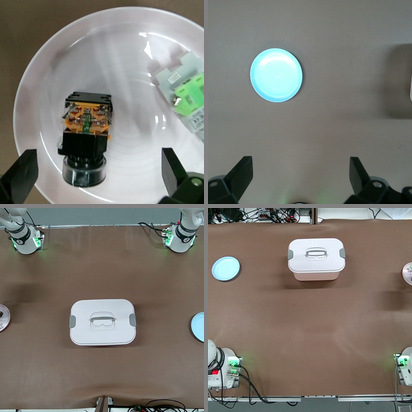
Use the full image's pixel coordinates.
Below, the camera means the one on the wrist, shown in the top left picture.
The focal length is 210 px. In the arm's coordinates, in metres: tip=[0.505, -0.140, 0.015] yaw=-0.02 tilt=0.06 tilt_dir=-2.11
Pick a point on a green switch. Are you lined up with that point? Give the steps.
Green switch: at (199, 102)
Going straight down, the gripper lands at: (99, 152)
Offset right in the image ≈ 0.071 m
Offset up in the image ≈ 0.042 m
Image right, in the arm's axes = (cos(yaw), sin(yaw)) = (cos(-0.02), sin(-0.02)) = (1.000, -0.020)
Image up, in the arm's axes = (-sin(yaw), cos(yaw)) = (0.020, 1.000)
Move = offset right × image right + offset up × image up = 0.071 × (1.000, -0.020) + 0.042 × (0.020, 1.000) = (0.072, 0.041) m
Goal = tip + move = (0.505, -0.140) + (0.072, 0.041) = (0.577, -0.099) m
Length of the move = √(0.072² + 0.041²) = 0.083 m
Lined up (within 0.02 m)? 0.083 ≥ 0.02, so no
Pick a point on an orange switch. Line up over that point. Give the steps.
Orange switch: at (85, 134)
Going straight down, the gripper lands at: (99, 152)
Offset right in the image ≈ -0.009 m
Offset up in the image ≈ 0.019 m
Image right, in the arm's axes = (cos(yaw), sin(yaw)) = (cos(-0.02), sin(-0.02)) = (1.000, -0.020)
Image up, in the arm's axes = (-sin(yaw), cos(yaw)) = (0.020, 1.000)
Move = offset right × image right + offset up × image up = -0.009 × (1.000, -0.020) + 0.019 × (0.020, 1.000) = (-0.009, 0.019) m
Goal = tip + move = (0.505, -0.140) + (-0.009, 0.019) = (0.496, -0.121) m
Length of the move = √((-0.009)² + 0.019²) = 0.021 m
Lined up already (within 0.02 m)? 0.021 ≥ 0.02, so no
